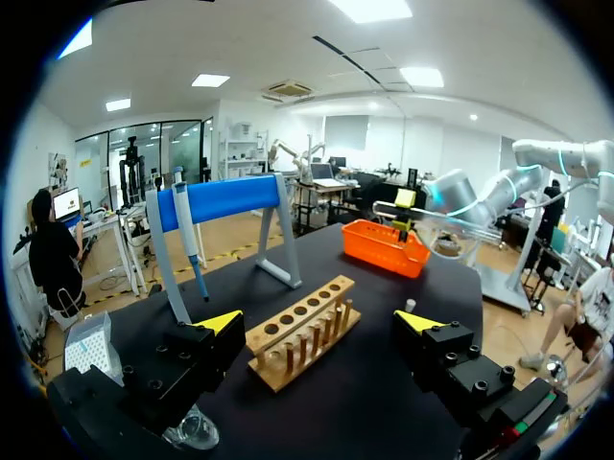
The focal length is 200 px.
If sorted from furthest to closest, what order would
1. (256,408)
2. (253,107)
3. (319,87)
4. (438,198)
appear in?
1. (253,107)
2. (319,87)
3. (438,198)
4. (256,408)

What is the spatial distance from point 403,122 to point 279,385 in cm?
565.6

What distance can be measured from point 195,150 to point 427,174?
231.05 inches

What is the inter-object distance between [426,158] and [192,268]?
515.7cm

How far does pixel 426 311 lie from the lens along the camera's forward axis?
1.403ft

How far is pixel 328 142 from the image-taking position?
19.214ft

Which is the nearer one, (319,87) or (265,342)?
(265,342)

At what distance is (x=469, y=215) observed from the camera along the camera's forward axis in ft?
1.275

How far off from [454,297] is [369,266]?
28.5 centimetres

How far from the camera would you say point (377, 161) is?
16.700 ft

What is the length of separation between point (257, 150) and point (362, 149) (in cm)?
286.3

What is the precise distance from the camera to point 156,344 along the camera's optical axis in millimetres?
266

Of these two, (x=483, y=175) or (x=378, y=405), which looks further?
(x=483, y=175)

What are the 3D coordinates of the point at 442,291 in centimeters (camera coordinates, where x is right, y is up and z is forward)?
(36.9, -15.2, 50.5)

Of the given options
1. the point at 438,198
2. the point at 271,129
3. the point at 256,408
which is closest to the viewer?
the point at 256,408

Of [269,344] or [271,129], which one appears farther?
[271,129]

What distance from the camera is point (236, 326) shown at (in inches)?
3.57

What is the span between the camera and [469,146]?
3.375m

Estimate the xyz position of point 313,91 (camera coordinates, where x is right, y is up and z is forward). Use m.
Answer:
(-0.082, 3.041, 3.360)

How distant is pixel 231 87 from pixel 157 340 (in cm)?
445.6

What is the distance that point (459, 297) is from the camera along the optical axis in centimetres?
47.4

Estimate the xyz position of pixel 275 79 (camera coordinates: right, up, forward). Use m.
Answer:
(-0.753, 2.937, 2.797)

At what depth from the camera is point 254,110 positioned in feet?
13.724
